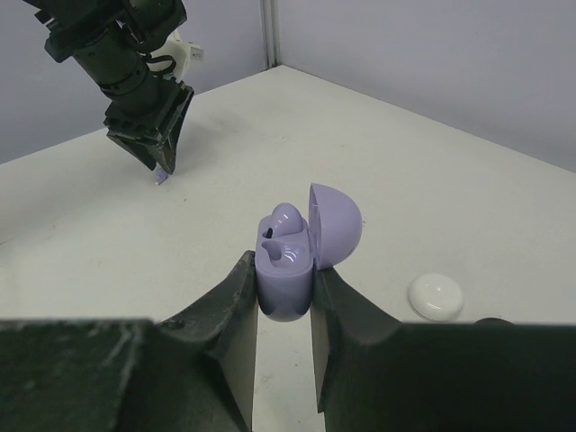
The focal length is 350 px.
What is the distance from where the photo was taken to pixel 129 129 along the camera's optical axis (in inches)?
16.66

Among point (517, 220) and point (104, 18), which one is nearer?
point (104, 18)

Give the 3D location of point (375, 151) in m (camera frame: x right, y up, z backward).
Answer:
(0.134, 0.103, -0.542)

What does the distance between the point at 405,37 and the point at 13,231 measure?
0.663m

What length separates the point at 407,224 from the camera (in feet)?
1.378

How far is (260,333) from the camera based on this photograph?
321mm

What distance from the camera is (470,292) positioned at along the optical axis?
345mm

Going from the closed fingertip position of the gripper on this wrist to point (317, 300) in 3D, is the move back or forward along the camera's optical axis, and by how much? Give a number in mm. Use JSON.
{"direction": "back", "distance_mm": 38}

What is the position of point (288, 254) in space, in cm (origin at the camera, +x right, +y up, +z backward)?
(0.0, -1.3, -12.3)

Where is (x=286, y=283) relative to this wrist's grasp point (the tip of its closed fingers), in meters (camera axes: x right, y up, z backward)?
(0.001, -0.004, 0.036)

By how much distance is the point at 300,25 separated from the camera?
77.4 centimetres

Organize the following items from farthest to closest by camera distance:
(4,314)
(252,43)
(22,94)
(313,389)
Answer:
1. (252,43)
2. (22,94)
3. (4,314)
4. (313,389)

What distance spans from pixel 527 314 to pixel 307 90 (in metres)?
0.564

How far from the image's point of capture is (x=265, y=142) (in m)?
0.572

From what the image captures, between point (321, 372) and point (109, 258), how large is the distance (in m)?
0.364

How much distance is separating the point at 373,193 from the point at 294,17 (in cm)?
52.5

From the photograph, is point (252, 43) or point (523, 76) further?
point (252, 43)

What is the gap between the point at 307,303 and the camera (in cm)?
12.3

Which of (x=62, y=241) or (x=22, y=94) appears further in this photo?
(x=22, y=94)

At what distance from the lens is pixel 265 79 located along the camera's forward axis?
0.775 metres

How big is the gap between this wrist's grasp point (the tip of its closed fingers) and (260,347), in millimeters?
190

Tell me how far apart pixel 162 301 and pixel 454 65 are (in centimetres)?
56.0

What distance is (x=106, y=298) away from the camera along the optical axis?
355 mm

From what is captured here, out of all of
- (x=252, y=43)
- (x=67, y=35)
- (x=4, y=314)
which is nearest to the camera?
(x=67, y=35)

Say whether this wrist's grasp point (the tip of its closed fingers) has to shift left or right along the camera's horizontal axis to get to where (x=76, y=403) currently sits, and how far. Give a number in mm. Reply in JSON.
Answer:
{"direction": "left", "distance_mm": 17}

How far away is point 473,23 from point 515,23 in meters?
0.057

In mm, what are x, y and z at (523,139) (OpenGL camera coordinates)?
(365, 122, -541)
